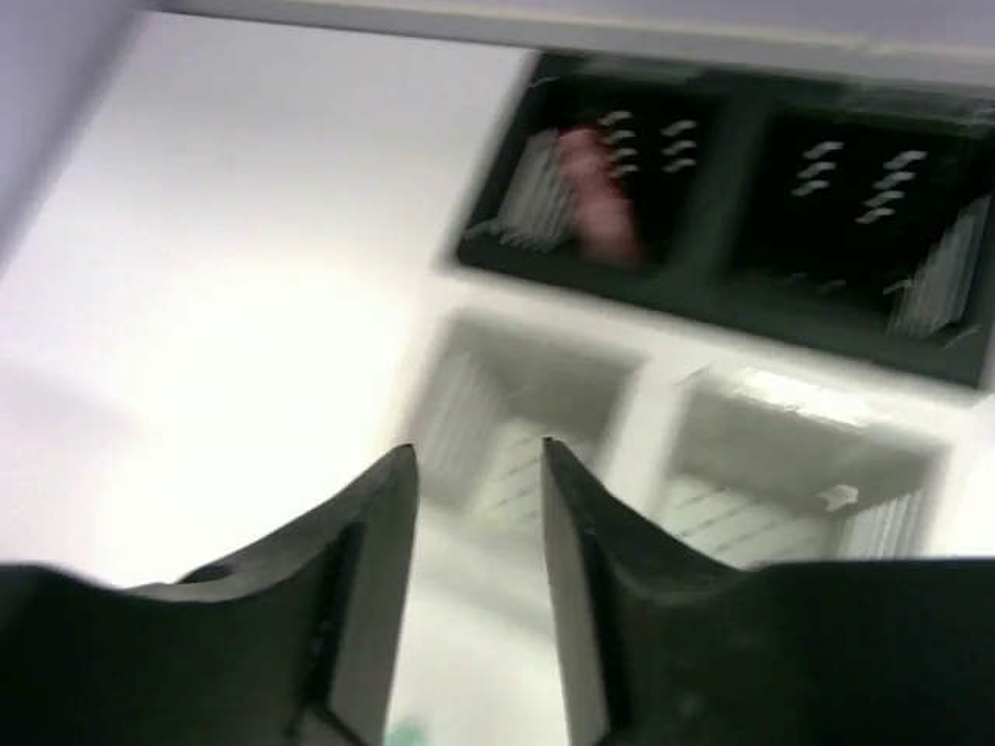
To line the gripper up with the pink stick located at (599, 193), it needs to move five centimetres to the right.
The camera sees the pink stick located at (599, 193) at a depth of twenty-nine centimetres.
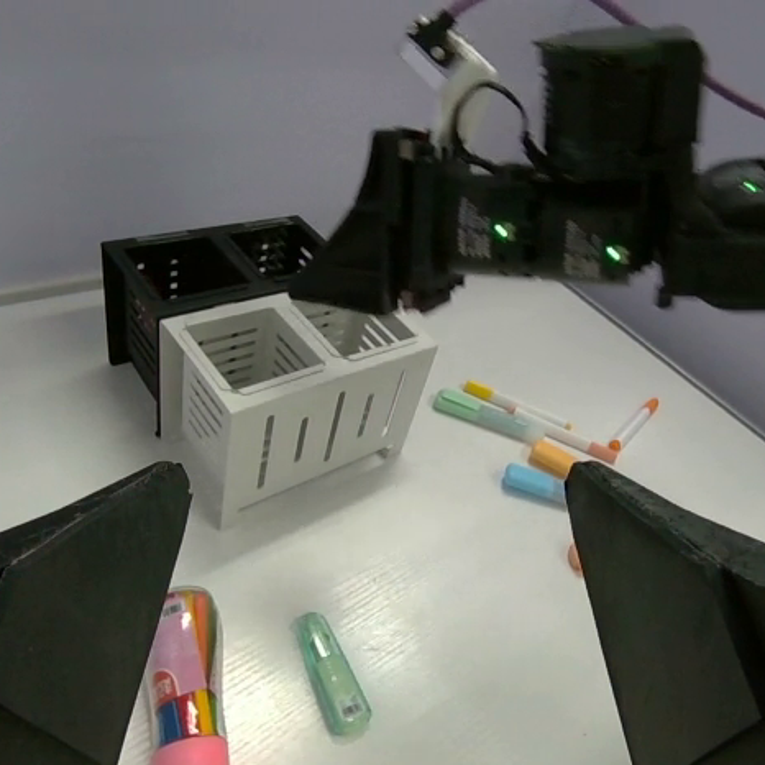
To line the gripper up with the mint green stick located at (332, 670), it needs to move four centimetres to the left.
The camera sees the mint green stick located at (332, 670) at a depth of forty-three centimetres.
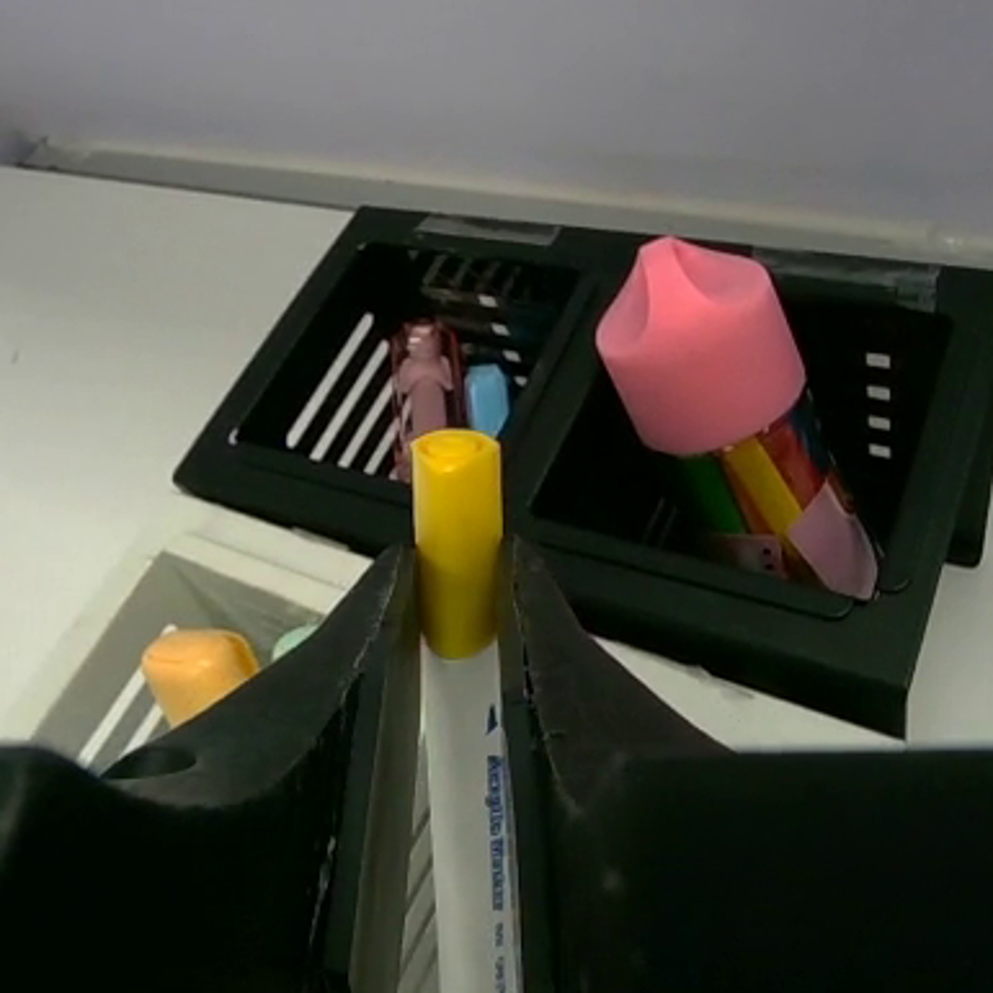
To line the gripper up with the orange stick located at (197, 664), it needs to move six centimetres to the left.
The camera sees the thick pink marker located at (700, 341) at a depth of twenty-two centimetres.
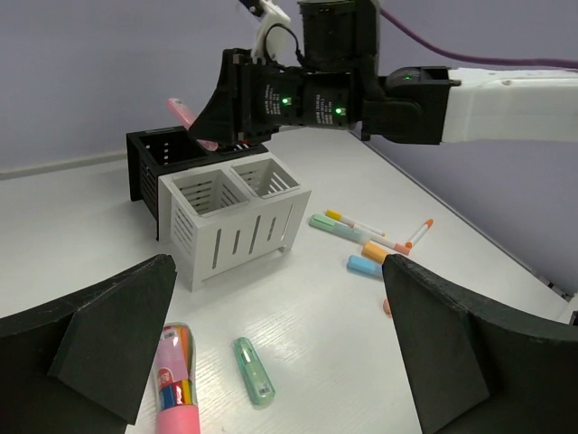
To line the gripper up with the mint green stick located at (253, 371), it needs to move four centimetres to the left.
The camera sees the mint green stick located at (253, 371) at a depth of forty-three centimetres.
